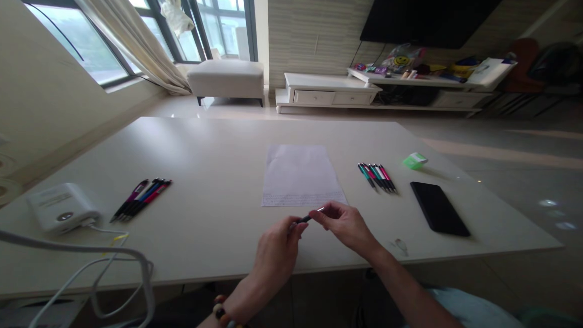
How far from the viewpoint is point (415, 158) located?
0.504 m

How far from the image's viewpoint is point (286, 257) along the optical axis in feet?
0.800

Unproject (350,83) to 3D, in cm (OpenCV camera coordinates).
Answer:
(59.5, -108.4, 153.0)

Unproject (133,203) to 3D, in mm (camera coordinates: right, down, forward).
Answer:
(-356, 118, 364)

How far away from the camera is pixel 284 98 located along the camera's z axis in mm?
1552

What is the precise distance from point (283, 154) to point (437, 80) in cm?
192.1

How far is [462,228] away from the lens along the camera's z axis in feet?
1.241

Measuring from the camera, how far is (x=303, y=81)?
4.719ft

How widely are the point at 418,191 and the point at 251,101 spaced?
1773 mm

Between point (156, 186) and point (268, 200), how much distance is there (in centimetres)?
28.2

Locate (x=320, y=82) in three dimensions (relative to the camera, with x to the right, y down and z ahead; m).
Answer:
(0.283, -1.047, 1.465)

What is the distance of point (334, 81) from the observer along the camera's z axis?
5.046 ft

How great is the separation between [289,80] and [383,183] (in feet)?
4.838

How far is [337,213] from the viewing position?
0.992 ft

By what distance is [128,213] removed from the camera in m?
0.349

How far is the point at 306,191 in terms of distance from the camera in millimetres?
427
